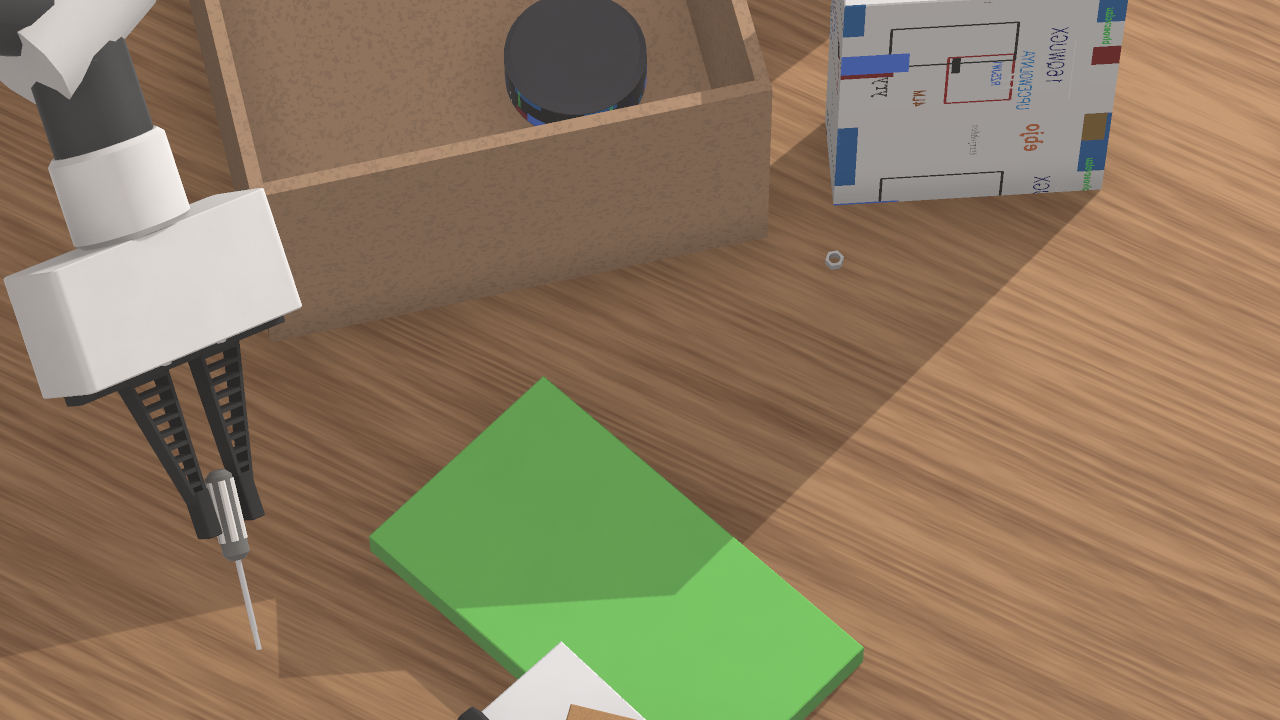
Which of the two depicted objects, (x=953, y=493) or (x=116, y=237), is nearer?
(x=116, y=237)

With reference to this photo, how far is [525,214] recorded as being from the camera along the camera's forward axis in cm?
321.3

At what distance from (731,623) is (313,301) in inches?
12.32

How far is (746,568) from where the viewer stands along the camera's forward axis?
3180 mm

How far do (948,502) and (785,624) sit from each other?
0.131 metres

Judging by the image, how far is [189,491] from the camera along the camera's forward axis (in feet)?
9.182

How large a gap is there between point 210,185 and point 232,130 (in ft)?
0.480

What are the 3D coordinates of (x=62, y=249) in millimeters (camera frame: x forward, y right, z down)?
(3303, -341, -65)

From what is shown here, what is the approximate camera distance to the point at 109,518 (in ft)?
10.562

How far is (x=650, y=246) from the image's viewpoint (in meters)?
3.281

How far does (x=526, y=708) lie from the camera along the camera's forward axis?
3039 mm

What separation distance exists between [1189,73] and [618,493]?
45.1 cm

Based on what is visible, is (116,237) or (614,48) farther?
(614,48)

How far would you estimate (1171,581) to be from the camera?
319.8 centimetres

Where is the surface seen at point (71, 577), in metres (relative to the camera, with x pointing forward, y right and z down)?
(3.202, -0.326, 0.125)

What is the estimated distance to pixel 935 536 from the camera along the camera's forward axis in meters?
3.212
